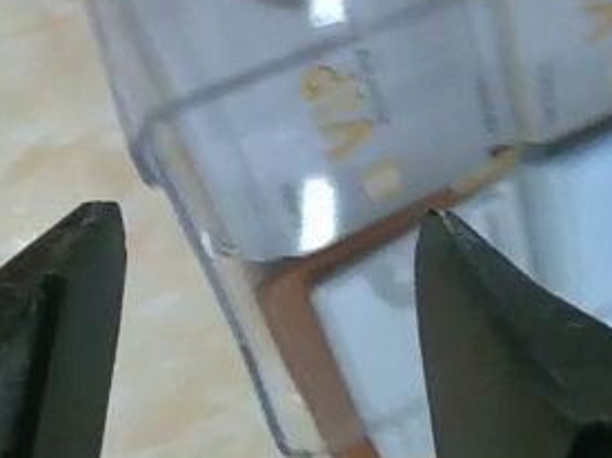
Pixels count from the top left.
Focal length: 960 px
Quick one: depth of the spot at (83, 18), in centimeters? about 19.2 cm
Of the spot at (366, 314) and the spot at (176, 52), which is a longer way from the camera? the spot at (366, 314)
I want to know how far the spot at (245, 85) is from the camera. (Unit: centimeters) about 21.0 cm
